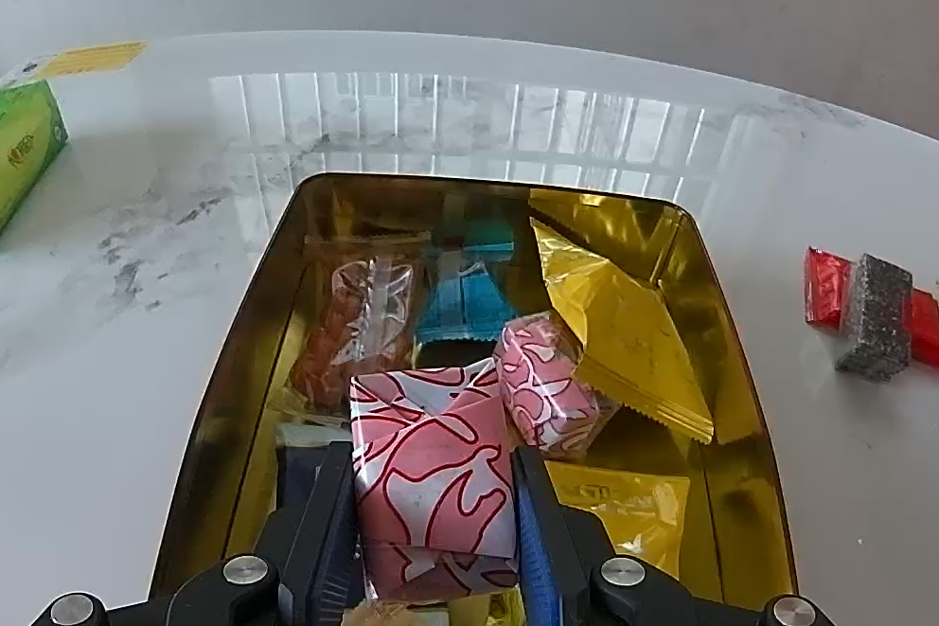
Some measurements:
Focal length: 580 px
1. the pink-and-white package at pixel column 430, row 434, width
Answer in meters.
roughly 0.028 meters
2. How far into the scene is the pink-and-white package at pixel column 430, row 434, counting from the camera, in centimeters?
Its depth is about 10.6 centimeters.
